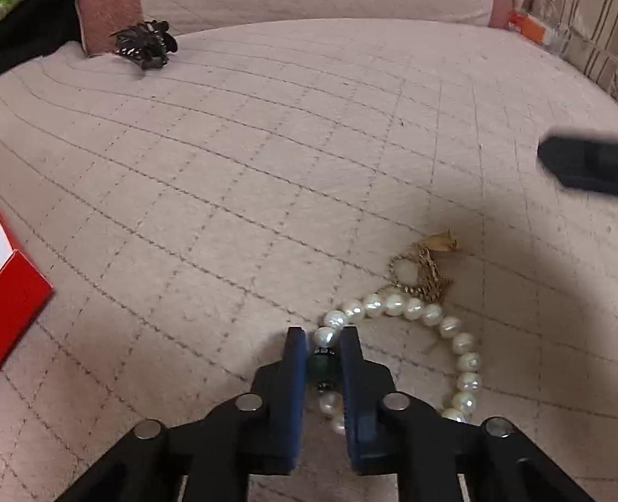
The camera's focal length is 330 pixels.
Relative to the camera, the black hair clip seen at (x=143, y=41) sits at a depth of 9.4 in.
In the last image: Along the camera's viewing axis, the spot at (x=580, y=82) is 15.0 in out.
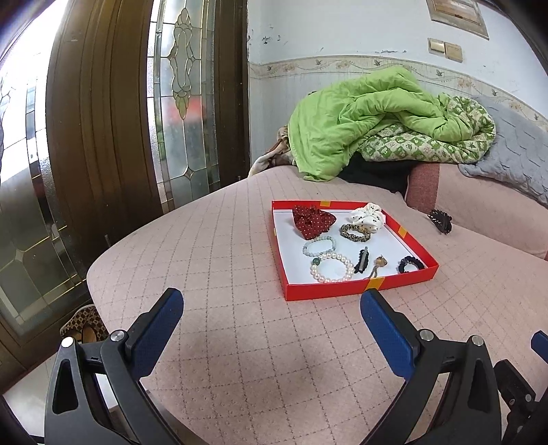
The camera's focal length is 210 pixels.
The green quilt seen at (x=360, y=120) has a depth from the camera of 24.7 in.
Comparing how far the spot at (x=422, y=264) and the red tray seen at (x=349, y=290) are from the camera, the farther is the spot at (x=422, y=264).
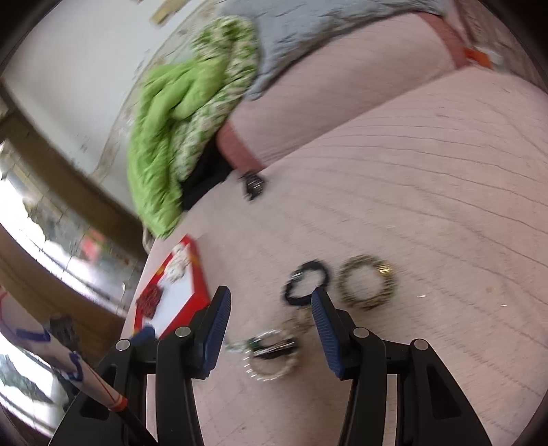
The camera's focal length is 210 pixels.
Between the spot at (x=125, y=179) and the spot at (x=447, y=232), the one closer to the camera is the spot at (x=447, y=232).
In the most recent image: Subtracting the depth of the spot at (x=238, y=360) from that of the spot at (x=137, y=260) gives 33.2 in.
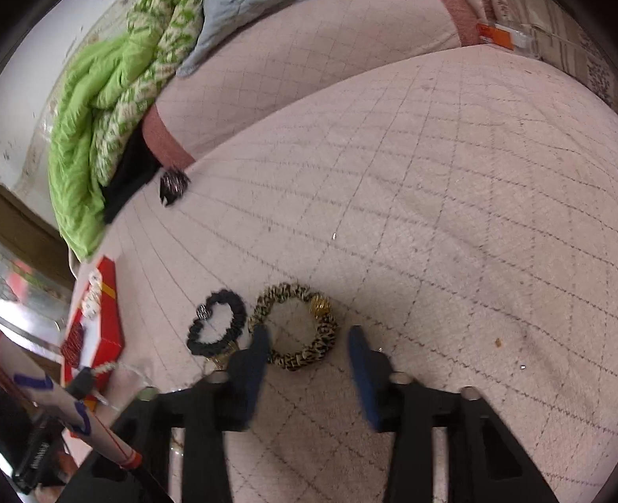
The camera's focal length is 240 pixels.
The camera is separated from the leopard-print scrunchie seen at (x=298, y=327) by 5.9 in.
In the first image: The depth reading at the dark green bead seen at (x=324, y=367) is 4.5 in.
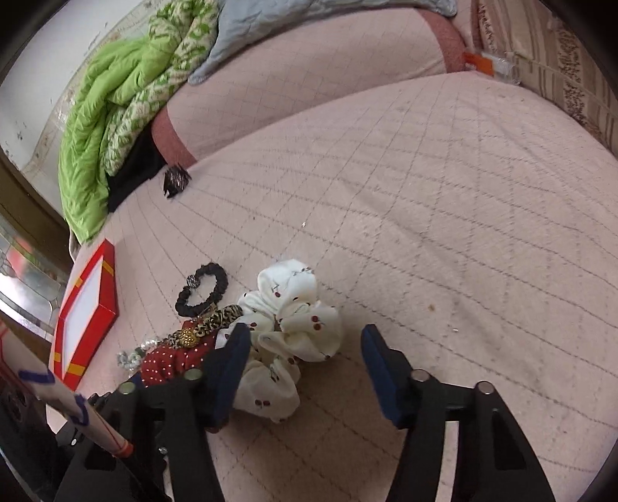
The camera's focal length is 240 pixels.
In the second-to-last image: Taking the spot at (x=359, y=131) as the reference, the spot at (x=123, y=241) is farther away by 6.9 in.
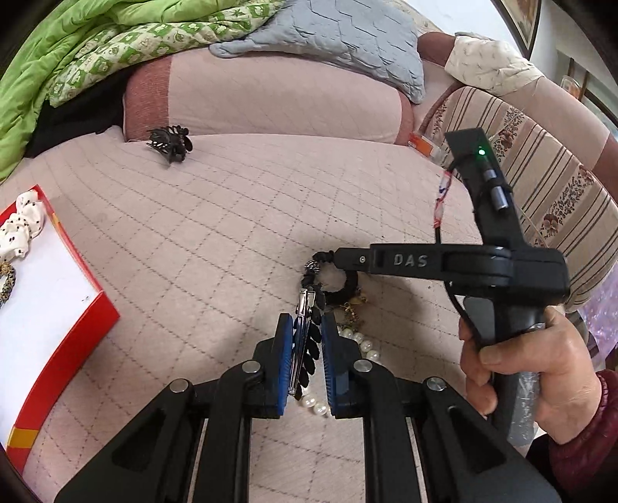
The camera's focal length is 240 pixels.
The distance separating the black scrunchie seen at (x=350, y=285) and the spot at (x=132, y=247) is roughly 8.0 in.
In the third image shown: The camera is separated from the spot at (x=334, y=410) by 4.9 in.
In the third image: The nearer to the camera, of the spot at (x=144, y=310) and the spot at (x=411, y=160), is the spot at (x=411, y=160).
